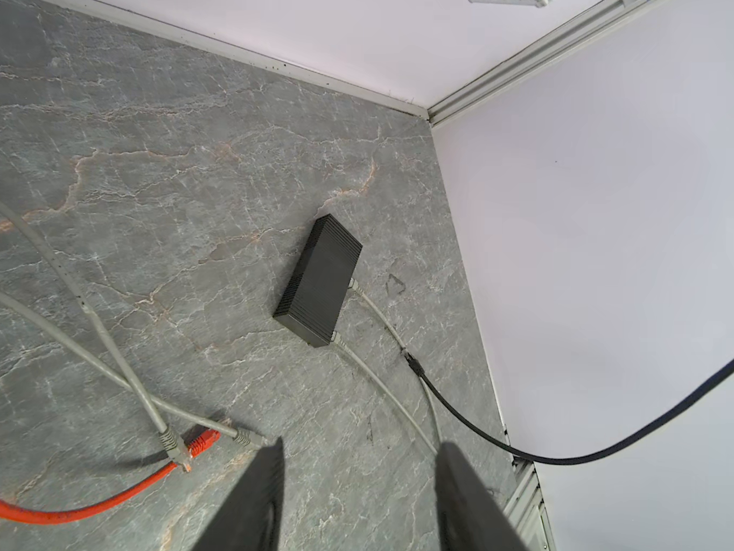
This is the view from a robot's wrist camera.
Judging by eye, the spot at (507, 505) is 27.0 inches from the camera.
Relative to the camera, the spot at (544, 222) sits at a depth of 27.8 inches.
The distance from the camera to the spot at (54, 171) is 11.0 inches.
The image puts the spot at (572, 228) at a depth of 26.7 inches.
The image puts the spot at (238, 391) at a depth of 14.2 inches.
